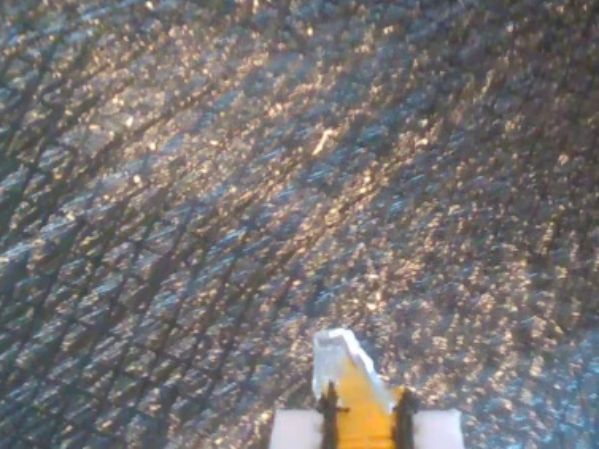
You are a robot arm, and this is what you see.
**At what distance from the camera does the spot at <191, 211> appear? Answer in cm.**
Around 30.3 cm.

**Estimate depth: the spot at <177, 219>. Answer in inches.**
Around 11.9 in.

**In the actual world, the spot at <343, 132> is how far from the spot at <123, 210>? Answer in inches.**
Around 2.9 in.

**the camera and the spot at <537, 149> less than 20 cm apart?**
No.

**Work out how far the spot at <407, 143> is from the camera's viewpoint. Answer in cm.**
Around 31.7 cm.

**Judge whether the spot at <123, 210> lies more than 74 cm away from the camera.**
No.

